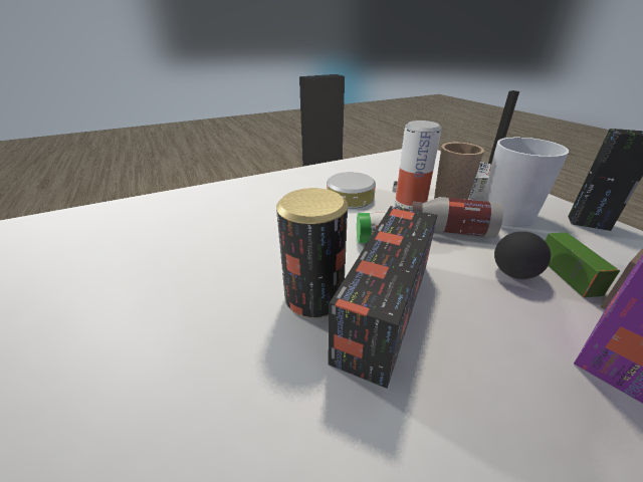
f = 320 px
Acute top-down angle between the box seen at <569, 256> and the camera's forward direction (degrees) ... 5
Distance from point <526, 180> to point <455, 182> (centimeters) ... 9.5
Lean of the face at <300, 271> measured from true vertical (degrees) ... 0
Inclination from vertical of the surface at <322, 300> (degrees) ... 0
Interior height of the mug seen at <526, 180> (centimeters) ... 10.6
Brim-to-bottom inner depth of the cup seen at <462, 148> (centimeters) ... 9.0
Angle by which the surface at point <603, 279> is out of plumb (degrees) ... 0
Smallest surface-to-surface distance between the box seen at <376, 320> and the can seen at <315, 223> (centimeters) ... 1.6
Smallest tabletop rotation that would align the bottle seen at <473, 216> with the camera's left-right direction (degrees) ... 14
